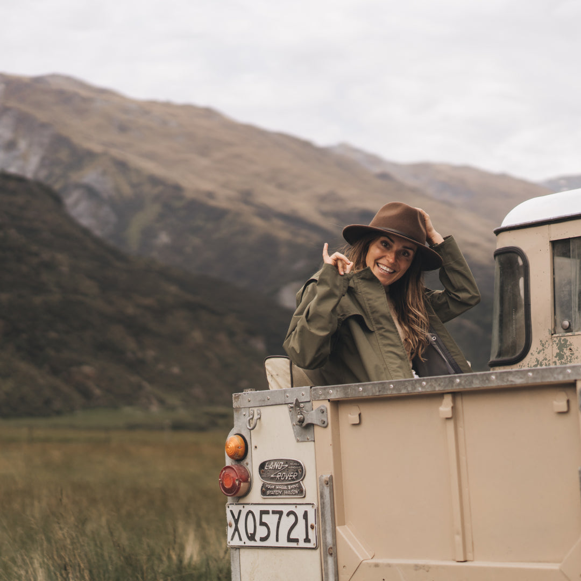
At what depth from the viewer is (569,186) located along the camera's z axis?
9.99 meters

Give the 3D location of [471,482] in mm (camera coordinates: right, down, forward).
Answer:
(709, 753, 6270)

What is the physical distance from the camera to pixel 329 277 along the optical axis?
7.42 m

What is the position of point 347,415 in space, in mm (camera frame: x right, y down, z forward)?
(250, 542, 6977)

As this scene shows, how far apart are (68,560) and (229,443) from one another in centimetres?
411

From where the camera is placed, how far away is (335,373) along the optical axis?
26.3 feet

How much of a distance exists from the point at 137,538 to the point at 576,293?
675 cm

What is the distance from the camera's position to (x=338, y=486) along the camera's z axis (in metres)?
6.93

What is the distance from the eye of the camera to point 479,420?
6.29 metres

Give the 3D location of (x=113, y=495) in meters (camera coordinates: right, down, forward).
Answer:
(-2.80, 3.24, 25.34)

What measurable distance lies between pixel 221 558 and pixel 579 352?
517 centimetres

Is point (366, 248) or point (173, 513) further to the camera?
point (173, 513)

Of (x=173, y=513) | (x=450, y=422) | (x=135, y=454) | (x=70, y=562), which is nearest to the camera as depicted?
(x=450, y=422)

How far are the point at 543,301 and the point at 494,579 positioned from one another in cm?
348

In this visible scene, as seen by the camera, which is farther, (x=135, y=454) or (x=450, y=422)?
(x=135, y=454)

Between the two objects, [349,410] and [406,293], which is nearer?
[349,410]

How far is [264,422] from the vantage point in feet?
24.4

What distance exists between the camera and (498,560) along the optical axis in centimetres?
612

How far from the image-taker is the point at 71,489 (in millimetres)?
26750

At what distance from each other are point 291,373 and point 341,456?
3.67 ft

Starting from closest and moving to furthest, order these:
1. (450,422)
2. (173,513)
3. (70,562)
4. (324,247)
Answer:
(450,422), (324,247), (70,562), (173,513)

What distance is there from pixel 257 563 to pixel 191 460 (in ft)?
149

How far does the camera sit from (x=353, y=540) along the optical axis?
6.86m
